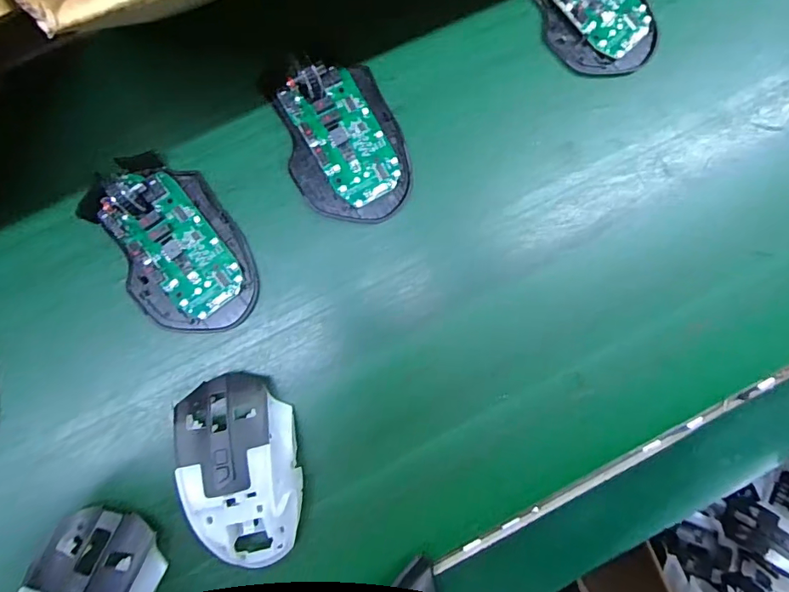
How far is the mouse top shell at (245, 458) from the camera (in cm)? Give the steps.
Opposite edges: (225, 373), (253, 569)
True size ≈ 11.8 cm
Size in the image = sqrt((253 - 225)^2 + (569 - 373)^2) = 198 px
Focal length ≈ 480 px
Depth = focal length * true size / size in the image = 480 * 11.8 / 198 = 28.6 cm
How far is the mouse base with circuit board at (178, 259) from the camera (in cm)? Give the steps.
Opposite edges: (178, 171), (178, 330)
True size ≈ 9.6 cm
Size in the image = 330 - 171 = 159 px
Depth = focal length * true size / size in the image = 480 * 9.6 / 159 = 29.0 cm
